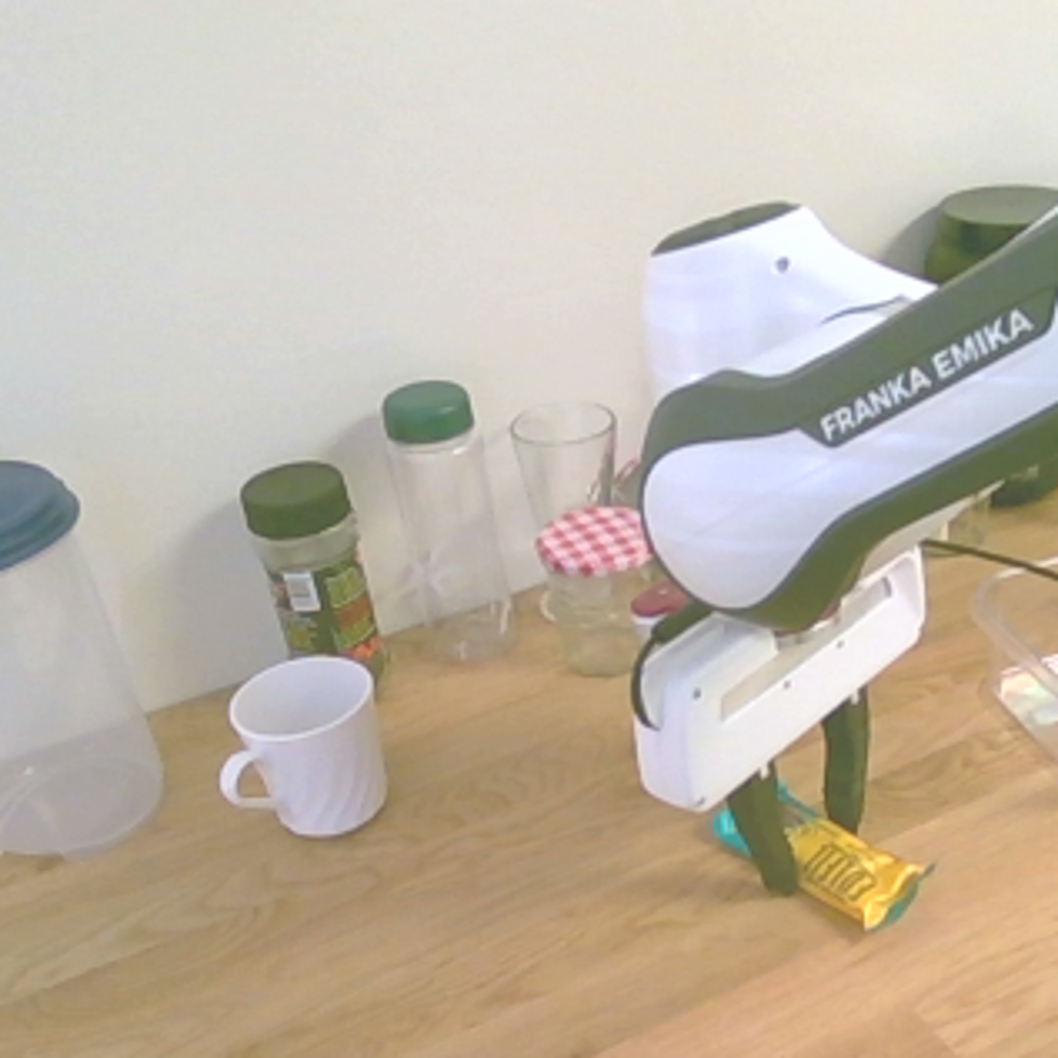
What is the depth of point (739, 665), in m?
0.620
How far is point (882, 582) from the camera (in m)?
0.695
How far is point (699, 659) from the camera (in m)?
0.605
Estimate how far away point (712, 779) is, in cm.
62.8
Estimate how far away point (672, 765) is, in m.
0.617
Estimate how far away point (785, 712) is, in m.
0.657
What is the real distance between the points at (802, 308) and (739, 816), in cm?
26.8
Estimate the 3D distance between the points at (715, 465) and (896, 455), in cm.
7.0
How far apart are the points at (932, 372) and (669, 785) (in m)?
0.279
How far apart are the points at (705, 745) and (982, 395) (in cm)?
26.3
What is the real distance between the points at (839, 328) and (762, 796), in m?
0.254
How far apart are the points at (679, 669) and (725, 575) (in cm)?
13.2
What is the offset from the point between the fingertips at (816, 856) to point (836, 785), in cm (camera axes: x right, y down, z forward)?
1.2, -4.0, 0.7
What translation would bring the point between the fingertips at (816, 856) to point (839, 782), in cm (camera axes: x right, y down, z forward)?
1.4, -4.2, 0.3
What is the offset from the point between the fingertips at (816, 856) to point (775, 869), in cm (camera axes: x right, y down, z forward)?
-2.5, 0.3, -4.2
